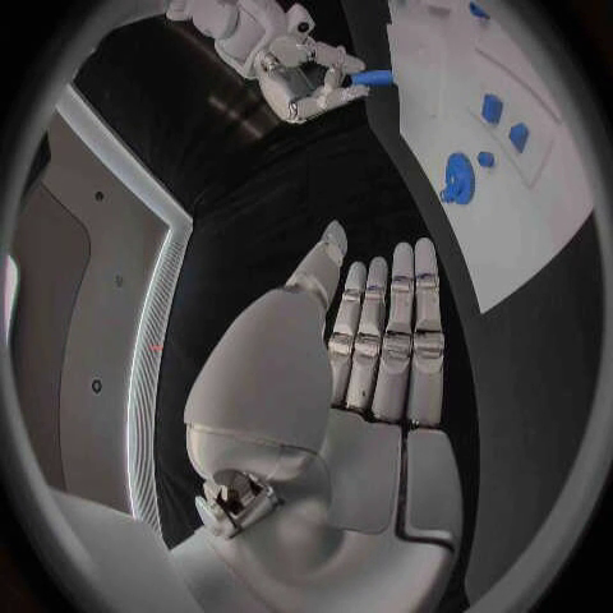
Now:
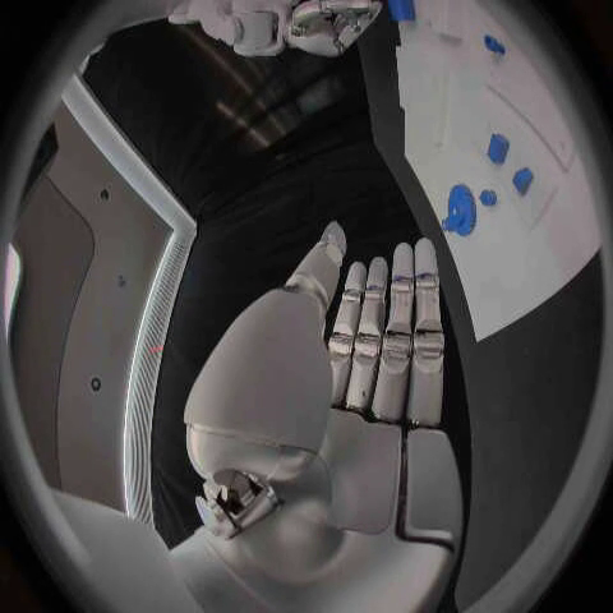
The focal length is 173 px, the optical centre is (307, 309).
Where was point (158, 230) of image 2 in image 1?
[155, 228]
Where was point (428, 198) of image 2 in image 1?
[425, 173]
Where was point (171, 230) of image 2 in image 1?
[167, 227]
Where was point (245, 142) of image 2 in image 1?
[238, 135]
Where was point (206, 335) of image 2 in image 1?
[205, 330]
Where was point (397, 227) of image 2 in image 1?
[396, 211]
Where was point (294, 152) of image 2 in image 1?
[288, 142]
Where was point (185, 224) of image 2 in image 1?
[181, 220]
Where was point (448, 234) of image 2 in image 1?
[447, 205]
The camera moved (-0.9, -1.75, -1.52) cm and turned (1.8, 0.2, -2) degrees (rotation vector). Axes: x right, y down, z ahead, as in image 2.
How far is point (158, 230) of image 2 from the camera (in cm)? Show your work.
Match in image 1: (155, 228)
Lens distortion: too large to triangulate
Depth by eye ~ 118.3 cm
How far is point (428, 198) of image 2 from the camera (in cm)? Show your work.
Match in image 1: (425, 173)
Lens distortion: too large to triangulate
Depth by eye ~ 29.7 cm
